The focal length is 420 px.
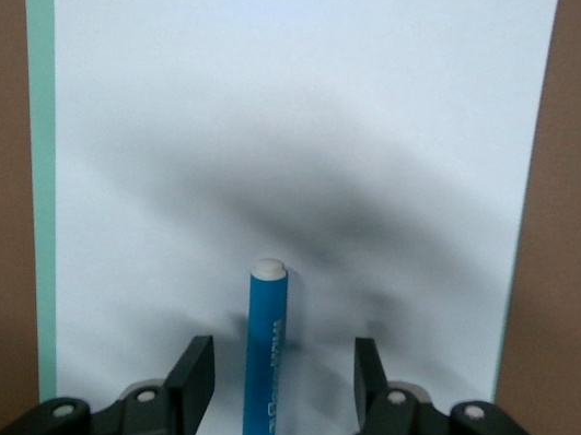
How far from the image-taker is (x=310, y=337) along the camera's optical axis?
19.9 cm

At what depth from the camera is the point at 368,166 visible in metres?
0.182

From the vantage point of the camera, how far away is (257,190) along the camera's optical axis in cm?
18.9

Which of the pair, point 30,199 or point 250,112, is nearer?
point 250,112

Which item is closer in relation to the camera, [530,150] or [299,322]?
[530,150]

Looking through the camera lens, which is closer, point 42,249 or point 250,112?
point 250,112

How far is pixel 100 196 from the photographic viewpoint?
198mm

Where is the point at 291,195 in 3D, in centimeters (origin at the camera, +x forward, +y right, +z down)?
(18.8, 0.1, -1.0)

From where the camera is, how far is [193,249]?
19.8 cm

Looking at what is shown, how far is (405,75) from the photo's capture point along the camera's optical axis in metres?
0.173

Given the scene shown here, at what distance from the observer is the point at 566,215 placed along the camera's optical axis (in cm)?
17.7

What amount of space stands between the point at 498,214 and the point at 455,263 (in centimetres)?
2.8

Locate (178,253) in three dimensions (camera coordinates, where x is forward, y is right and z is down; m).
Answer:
(0.199, -0.051, 0.016)

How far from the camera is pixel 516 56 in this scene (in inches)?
6.57

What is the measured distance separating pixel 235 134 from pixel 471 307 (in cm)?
13.0

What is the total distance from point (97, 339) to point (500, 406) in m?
0.195

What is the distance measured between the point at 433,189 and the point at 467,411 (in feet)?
0.322

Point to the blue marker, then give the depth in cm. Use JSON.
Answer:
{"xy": [264, 364], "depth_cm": 19.2}
